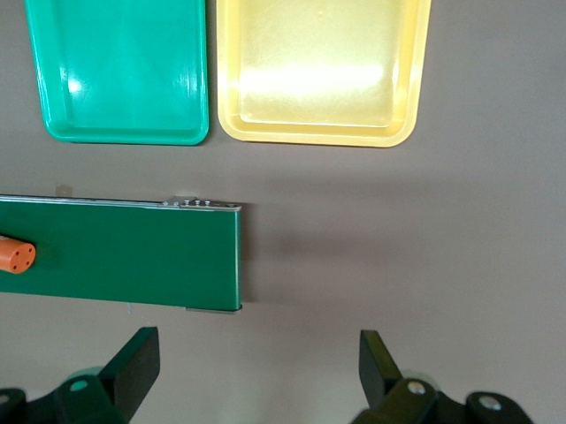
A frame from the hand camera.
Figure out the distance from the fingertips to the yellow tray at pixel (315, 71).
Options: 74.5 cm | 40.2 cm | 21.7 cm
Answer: 40.2 cm
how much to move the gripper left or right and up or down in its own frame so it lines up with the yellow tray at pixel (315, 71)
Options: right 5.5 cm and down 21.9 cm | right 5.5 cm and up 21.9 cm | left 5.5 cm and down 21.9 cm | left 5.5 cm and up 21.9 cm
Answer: right 5.5 cm and up 21.9 cm
